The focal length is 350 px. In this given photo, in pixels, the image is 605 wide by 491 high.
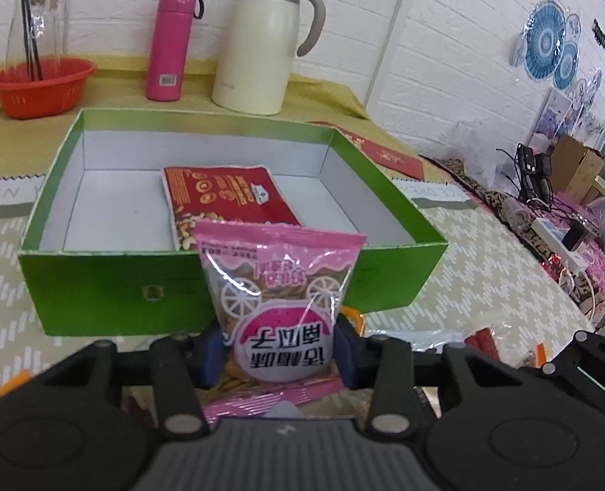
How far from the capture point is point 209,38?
0.564 metres

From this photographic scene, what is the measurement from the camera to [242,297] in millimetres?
133

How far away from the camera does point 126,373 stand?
0.086 metres

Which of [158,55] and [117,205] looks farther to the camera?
[158,55]

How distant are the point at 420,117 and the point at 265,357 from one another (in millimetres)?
924

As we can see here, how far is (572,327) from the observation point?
336mm

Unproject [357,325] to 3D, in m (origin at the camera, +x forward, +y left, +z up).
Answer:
(0.237, -0.038, -0.055)

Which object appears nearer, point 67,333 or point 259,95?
point 67,333

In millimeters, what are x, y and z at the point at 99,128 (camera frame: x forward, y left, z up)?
(290, 197, 113)

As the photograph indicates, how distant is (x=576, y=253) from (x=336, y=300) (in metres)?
0.900

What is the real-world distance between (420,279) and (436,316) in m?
0.046

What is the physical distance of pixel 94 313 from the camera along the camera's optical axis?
0.568 ft

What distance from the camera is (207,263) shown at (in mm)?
138

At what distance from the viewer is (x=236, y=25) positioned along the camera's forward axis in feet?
1.642

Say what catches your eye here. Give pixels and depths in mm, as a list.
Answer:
- green box (106, 290): 165 mm
- red nut packet (226, 200): 306 mm
- red basket (40, 84): 334 mm
- pink flask (171, 44): 480 mm
- cream jug (268, 44): 511 mm
- pink snack bag (277, 294): 135 mm

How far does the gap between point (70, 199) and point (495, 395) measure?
31.1 centimetres

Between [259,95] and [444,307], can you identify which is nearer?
[444,307]

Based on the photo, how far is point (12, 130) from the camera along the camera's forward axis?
0.338 metres
